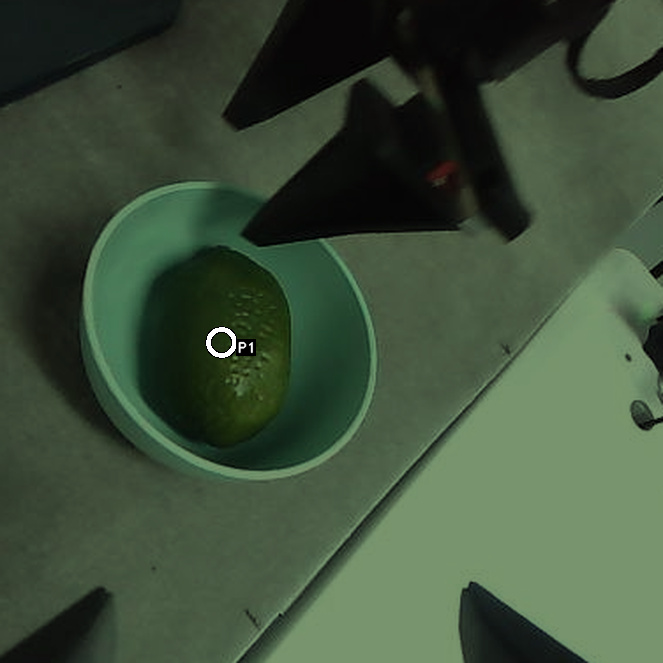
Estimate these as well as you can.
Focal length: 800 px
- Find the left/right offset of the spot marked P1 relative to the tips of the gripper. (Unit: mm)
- Left: 27 mm
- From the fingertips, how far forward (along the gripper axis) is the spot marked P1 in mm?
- 189 mm
